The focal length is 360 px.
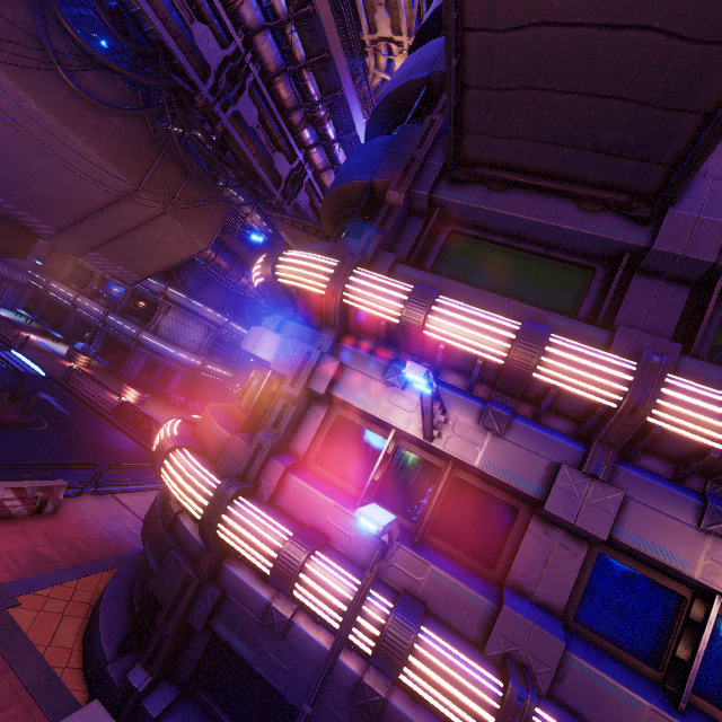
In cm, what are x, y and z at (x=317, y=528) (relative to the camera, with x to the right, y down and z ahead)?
(-78, 300, 646)

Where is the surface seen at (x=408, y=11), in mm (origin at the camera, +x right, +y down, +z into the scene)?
(2245, -16352, 16906)

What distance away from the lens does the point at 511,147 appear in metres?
6.66

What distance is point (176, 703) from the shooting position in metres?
6.62

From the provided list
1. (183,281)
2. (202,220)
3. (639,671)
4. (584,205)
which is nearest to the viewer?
(639,671)

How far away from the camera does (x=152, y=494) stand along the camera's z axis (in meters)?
15.1

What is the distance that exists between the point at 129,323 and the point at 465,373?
3474cm

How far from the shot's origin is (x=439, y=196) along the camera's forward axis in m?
7.62

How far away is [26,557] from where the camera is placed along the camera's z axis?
902 centimetres

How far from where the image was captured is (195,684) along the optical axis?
6.82 m

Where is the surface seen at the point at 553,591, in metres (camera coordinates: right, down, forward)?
(2.99, 3.59, 5.62)

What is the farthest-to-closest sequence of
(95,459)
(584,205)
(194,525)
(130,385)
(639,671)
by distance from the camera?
(130,385), (95,459), (194,525), (584,205), (639,671)

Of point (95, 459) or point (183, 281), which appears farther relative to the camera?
point (183, 281)

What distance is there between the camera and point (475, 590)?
18.3 ft

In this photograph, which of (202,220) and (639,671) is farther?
(202,220)

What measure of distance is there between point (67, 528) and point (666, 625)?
14.3m

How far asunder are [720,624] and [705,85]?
7400 millimetres

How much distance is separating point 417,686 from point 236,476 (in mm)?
4295

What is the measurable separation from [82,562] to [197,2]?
55.3 ft

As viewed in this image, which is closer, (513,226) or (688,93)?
(688,93)

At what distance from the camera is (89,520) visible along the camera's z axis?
11.6 metres

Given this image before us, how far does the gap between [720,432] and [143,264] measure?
21601 millimetres

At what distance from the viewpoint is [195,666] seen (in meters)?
6.80
